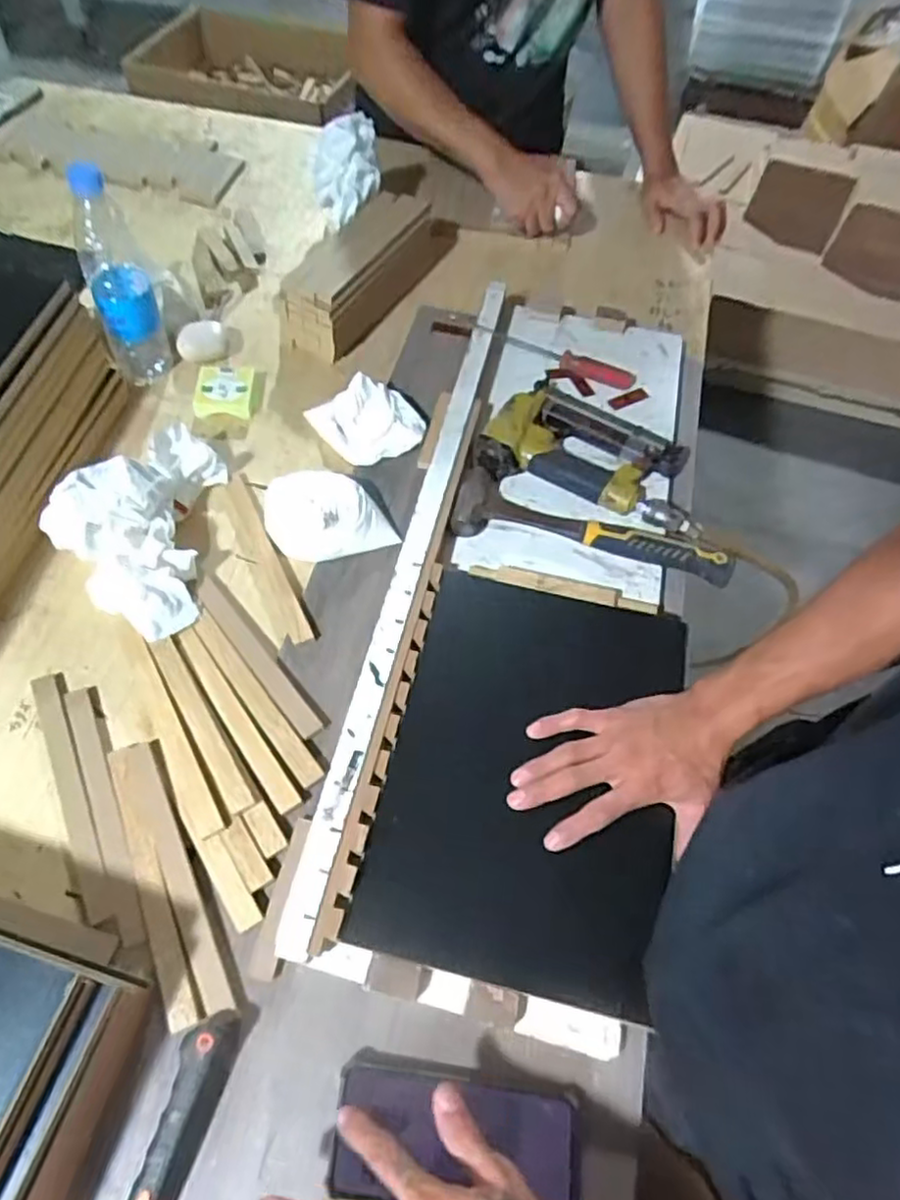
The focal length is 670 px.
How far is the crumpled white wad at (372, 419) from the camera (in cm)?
75.6
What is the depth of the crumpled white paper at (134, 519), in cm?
65.1
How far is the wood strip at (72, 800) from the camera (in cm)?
56.3
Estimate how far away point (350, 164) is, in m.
0.83
